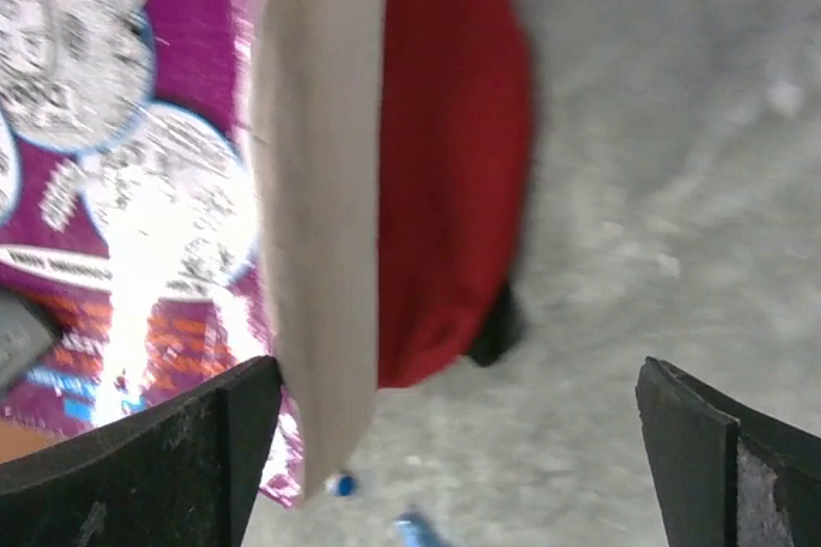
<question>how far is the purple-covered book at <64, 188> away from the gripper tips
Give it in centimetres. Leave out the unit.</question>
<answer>9.9</answer>
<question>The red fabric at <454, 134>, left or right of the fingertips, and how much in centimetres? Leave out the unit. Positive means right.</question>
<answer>-0.9</answer>
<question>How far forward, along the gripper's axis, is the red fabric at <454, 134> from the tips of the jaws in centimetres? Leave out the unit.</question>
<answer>16.2</answer>
